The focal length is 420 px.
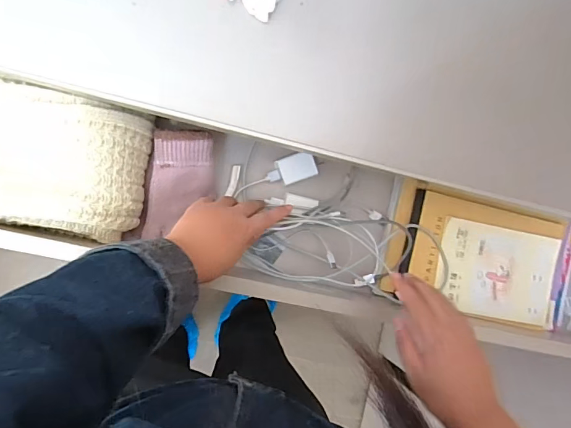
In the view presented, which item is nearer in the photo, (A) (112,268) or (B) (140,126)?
(A) (112,268)

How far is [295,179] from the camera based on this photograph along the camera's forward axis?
53.8 cm

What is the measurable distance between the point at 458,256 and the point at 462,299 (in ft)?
0.188

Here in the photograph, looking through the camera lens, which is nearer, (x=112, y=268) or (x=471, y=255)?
(x=112, y=268)

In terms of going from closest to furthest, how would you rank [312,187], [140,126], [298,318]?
1. [140,126]
2. [312,187]
3. [298,318]

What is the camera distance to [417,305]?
420 millimetres

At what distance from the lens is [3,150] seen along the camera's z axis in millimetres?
398

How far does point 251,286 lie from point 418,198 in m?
0.276

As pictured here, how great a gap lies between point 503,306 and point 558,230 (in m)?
0.127

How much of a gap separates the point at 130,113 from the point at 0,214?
0.541ft

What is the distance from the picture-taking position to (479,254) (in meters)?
0.591

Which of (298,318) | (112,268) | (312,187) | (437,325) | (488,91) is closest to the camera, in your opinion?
(112,268)

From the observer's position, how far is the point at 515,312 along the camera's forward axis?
602mm

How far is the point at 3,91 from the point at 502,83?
74.9 centimetres

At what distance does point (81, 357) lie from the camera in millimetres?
250

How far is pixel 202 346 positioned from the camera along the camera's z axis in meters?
1.146

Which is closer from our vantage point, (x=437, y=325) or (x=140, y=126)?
(x=437, y=325)

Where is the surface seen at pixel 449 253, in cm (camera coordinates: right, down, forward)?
(22.0, 5.3, 58.0)

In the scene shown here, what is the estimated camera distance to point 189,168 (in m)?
0.482

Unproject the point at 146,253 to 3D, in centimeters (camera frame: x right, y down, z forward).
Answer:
(-10.9, 3.1, 32.3)

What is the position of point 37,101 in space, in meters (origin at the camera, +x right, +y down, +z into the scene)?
(-0.250, -0.113, 0.406)

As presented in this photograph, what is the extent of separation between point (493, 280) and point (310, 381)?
790 millimetres

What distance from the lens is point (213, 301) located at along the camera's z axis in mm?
1190
